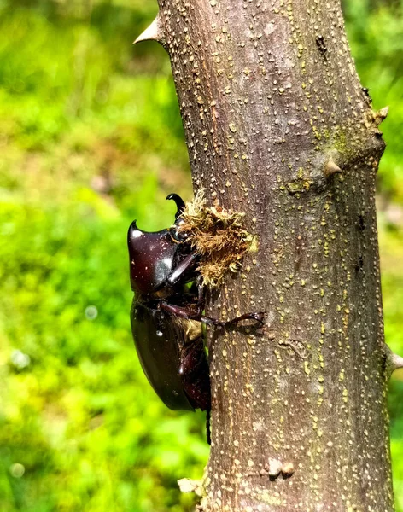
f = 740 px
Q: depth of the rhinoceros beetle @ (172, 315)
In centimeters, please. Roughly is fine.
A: 15 centimetres
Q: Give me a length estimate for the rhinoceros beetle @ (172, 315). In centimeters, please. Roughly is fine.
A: 5 centimetres
